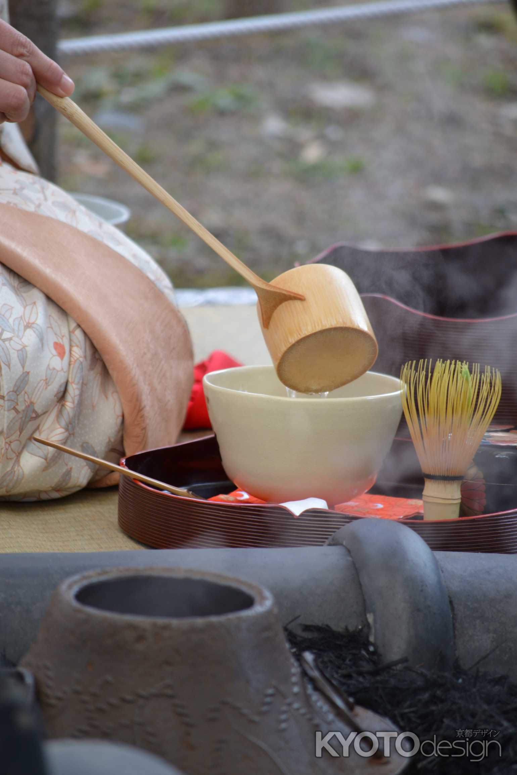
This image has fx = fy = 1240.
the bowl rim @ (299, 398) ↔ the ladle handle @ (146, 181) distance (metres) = 0.169
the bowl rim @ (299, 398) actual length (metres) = 0.121
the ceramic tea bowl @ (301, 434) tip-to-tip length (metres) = 0.112
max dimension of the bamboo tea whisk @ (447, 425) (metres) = 0.096
